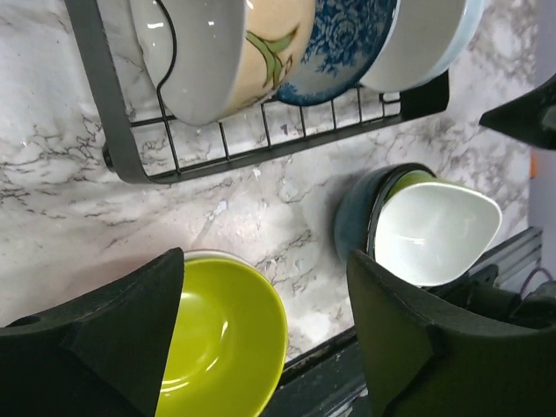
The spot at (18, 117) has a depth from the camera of 18.3 centimetres.
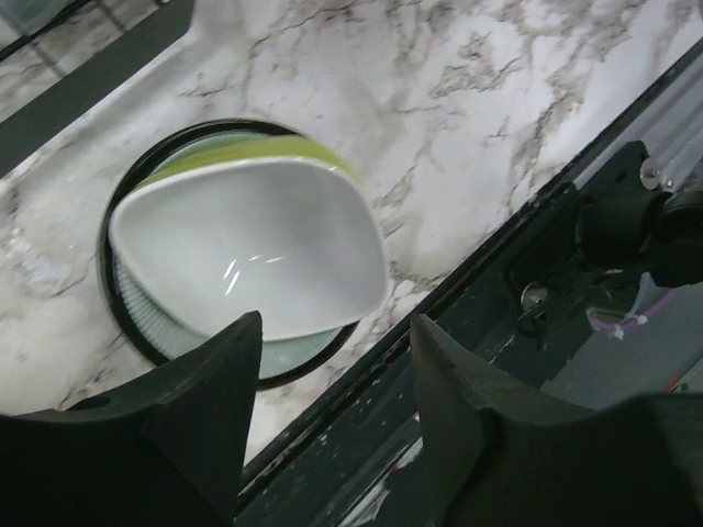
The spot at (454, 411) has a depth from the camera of 8.1 centimetres.
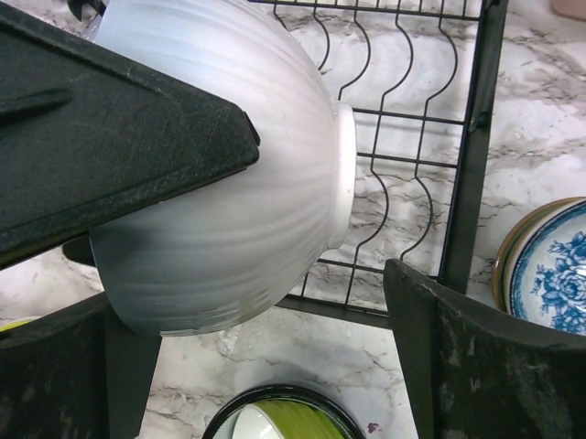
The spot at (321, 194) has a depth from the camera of 10.1 centimetres.
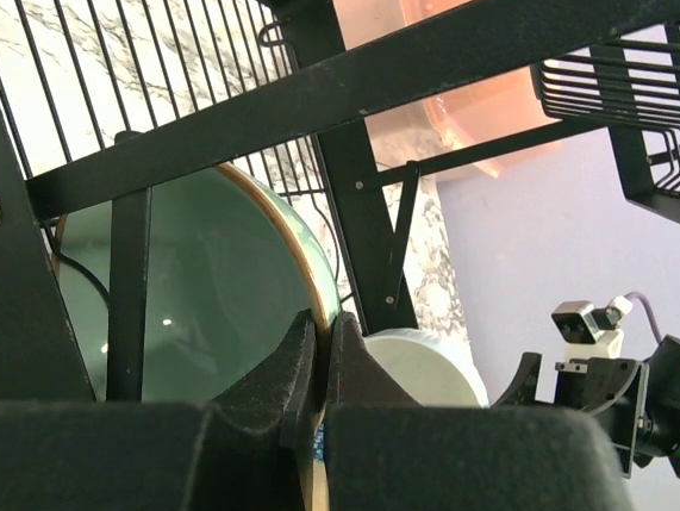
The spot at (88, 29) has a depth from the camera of 24.0 centimetres.
